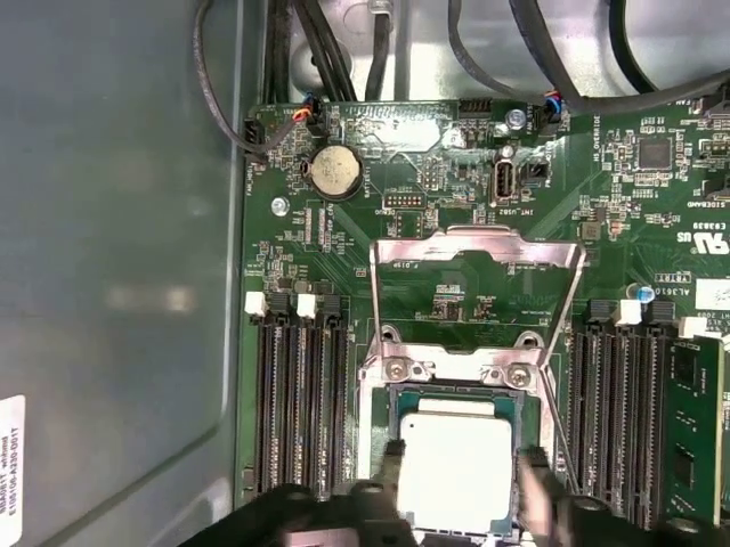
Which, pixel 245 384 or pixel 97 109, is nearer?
pixel 97 109

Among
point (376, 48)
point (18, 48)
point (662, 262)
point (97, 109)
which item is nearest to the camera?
point (18, 48)

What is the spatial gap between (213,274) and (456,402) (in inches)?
4.14

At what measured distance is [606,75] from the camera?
0.607 ft

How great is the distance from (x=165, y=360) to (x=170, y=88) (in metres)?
0.085

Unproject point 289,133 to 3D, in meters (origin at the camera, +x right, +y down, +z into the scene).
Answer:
(-0.031, -0.062, 0.189)

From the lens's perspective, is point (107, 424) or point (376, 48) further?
point (376, 48)

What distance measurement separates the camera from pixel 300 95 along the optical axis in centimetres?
20.6

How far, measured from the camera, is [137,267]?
12.7 centimetres

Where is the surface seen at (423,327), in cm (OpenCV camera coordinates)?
(2.4, 1.8, 18.0)

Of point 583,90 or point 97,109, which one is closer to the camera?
point 97,109

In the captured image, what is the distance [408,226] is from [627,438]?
11.5cm

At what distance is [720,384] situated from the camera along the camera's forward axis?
0.450 ft

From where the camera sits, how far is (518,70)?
0.190m

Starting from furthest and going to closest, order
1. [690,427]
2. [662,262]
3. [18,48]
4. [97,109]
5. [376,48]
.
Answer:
[376,48] → [662,262] → [690,427] → [97,109] → [18,48]

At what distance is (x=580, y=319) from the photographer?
17.0 cm

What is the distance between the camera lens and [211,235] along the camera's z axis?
0.170 metres

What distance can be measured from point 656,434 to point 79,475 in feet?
0.606

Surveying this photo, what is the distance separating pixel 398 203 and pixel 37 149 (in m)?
0.122

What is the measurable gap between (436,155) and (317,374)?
100 mm

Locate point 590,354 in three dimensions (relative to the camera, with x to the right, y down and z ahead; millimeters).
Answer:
(85, 27, 169)

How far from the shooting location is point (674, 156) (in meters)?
0.170

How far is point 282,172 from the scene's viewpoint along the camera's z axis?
0.189 m
